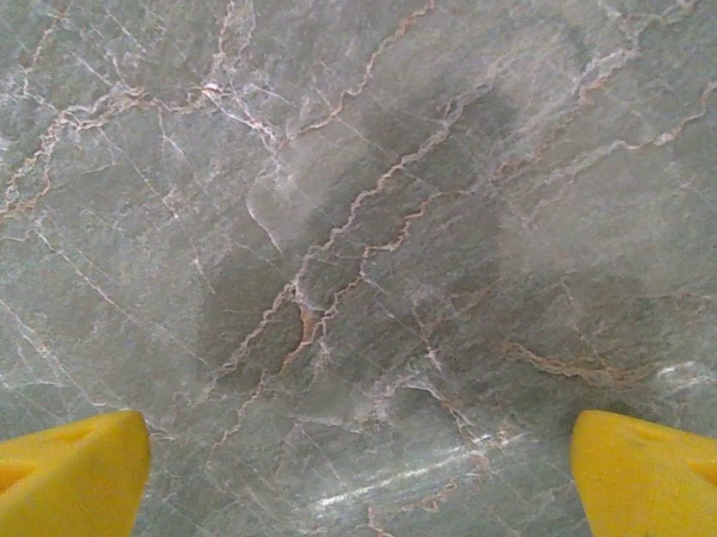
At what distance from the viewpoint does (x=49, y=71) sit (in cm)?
9.8

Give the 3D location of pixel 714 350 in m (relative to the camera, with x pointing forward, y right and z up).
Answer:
(0.090, 0.069, -0.016)

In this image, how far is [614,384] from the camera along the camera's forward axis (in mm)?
95

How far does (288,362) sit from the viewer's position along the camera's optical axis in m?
0.10

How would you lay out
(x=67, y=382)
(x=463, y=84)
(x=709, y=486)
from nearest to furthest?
(x=709, y=486) < (x=463, y=84) < (x=67, y=382)

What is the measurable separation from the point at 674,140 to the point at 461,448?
0.07 m

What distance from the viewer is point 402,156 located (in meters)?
0.09

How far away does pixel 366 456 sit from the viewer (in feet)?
0.35

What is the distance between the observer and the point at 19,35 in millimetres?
97

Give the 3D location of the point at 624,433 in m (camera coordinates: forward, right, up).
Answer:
(0.079, 0.045, -0.028)

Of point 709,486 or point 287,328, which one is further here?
point 287,328

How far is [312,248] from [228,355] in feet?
0.11

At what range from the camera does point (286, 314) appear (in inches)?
4.04

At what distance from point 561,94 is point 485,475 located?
81 millimetres

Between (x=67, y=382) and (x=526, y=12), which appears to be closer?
(x=526, y=12)

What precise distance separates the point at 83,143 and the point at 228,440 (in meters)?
0.08

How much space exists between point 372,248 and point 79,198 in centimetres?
6.7

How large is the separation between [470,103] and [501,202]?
0.02 meters

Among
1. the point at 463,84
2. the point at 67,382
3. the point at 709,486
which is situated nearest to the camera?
the point at 709,486

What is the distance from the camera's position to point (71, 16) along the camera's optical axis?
94mm

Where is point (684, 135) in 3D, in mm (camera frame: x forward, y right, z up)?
(82, 58, 24)

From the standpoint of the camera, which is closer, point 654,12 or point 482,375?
point 654,12

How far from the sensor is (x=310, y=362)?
0.10 meters
